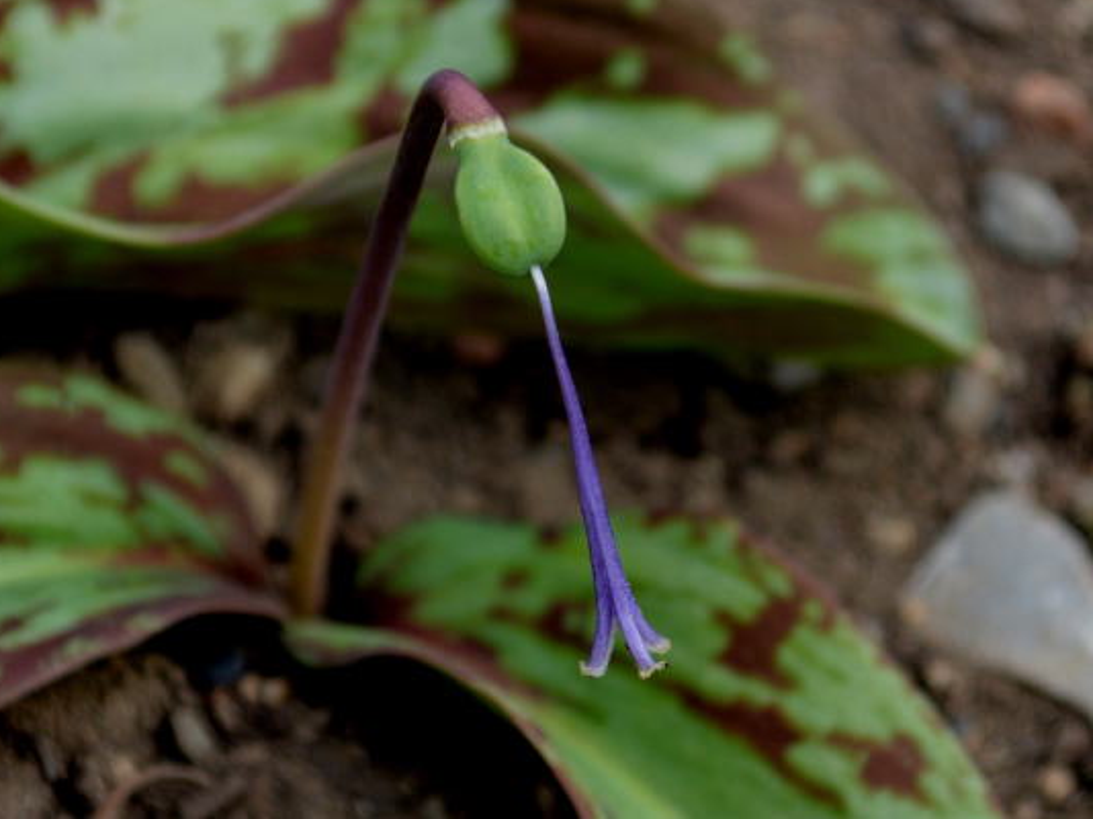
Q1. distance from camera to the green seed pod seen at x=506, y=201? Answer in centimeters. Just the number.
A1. 15.1

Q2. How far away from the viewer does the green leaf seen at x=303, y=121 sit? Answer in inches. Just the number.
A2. 8.2

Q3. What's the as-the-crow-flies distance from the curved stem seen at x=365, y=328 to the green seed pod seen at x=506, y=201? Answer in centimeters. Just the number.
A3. 3.4

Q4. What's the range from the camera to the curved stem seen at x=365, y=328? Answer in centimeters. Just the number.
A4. 18.3

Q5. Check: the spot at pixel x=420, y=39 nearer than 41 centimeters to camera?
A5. yes

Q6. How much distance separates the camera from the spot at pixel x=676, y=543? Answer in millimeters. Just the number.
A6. 192

